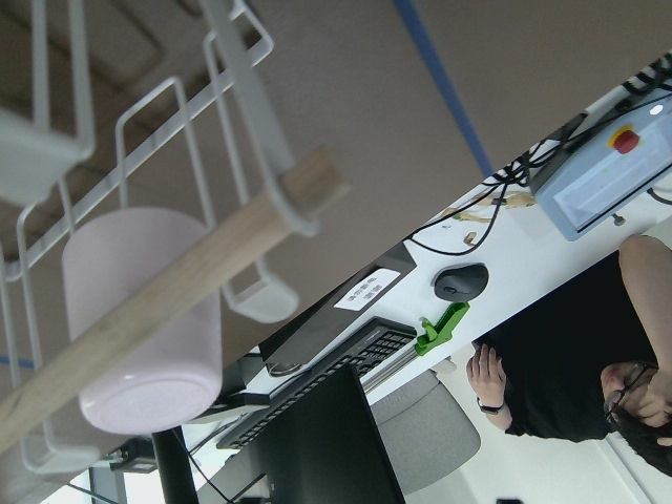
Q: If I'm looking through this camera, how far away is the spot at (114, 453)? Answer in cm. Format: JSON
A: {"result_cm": 78.9}
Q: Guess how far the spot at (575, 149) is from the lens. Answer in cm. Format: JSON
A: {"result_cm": 62.9}
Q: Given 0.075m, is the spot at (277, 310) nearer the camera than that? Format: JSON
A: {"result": false}
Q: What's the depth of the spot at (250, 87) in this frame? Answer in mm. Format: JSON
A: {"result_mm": 149}
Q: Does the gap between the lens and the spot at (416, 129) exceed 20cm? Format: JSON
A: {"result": true}
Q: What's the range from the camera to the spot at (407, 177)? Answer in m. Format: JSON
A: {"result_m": 0.408}
